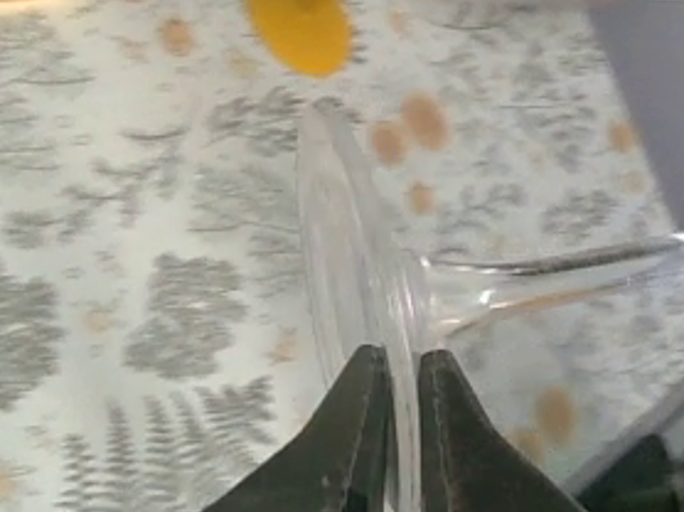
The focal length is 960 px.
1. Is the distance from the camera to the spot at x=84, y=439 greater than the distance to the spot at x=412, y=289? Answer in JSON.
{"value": true}
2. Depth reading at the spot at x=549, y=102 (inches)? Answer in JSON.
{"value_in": 27.5}
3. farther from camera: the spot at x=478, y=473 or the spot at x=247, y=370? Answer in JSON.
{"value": "spot at x=247, y=370"}
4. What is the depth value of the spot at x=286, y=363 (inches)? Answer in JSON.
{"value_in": 18.8}
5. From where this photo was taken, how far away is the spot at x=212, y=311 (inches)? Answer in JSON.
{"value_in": 18.1}
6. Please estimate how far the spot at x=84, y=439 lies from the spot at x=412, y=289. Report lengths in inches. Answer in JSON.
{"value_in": 11.3}
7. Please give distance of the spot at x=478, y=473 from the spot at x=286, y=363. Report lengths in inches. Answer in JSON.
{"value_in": 15.3}
